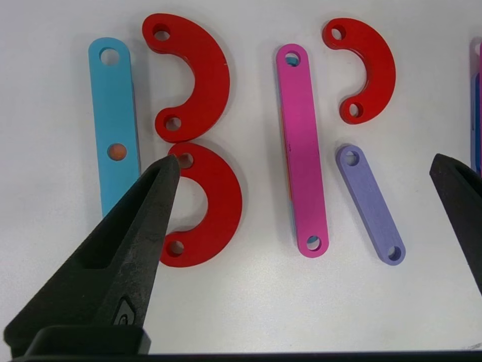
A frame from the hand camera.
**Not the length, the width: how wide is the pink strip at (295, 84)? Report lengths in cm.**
I'd estimate 2.1 cm.

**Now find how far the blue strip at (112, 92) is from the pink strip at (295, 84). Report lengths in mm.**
Estimated: 104 mm.

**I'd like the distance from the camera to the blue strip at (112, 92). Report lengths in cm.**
Roughly 17.1 cm.

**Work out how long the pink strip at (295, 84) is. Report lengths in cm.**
It comes to about 13.2 cm.

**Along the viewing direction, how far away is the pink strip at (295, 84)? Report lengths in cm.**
Close to 20.0 cm.

